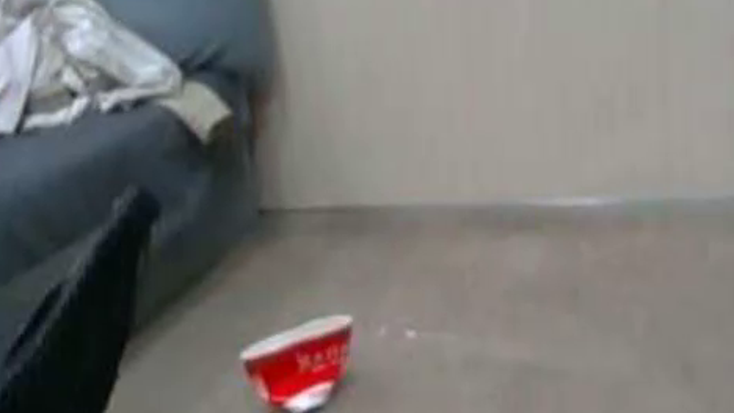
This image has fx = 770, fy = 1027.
1. So how long's the crushed red-and-white cup in millimeters? No need to be exact. Say it as you would aloud.
one hundred thirty-six millimetres
2. Checking: how far is the crushed red-and-white cup from my camera right now in millimeters? No need to be exact. Say it as you would aloud.
one thousand sixty-eight millimetres
